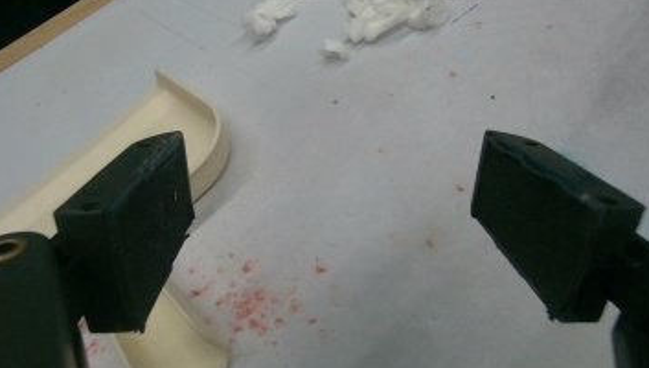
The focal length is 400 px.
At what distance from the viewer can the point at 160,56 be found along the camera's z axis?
0.29 meters

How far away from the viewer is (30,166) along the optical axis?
0.24 meters

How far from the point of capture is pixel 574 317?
3.21 inches

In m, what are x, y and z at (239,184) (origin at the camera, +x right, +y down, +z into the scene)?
(-0.043, 0.000, 0.200)

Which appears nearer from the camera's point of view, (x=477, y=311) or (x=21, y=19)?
(x=477, y=311)

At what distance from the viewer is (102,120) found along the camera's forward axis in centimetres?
25.7

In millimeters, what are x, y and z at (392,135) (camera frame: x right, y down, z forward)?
(33, -24, 198)

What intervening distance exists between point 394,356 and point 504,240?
0.217 feet

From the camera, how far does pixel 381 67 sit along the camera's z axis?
0.747 ft

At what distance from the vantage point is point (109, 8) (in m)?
0.35

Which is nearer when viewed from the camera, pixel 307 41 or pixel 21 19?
pixel 307 41

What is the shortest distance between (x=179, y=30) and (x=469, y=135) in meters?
0.23

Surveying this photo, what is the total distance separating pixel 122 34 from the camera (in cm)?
31.7

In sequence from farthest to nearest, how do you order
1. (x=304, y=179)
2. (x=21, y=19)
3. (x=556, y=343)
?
(x=21, y=19) > (x=304, y=179) > (x=556, y=343)

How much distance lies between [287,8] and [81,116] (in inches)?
6.32

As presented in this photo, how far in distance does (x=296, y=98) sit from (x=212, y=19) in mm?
126

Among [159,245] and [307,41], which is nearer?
[159,245]

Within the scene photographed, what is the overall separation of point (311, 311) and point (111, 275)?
96mm

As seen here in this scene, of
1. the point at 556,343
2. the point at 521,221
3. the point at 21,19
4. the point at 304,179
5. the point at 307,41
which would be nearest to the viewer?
the point at 521,221

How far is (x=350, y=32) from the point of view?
9.89 inches

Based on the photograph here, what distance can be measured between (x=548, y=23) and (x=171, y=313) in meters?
0.24

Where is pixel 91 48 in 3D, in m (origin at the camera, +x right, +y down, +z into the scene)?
(-0.189, -0.110, 0.315)

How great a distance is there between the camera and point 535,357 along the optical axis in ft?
0.43
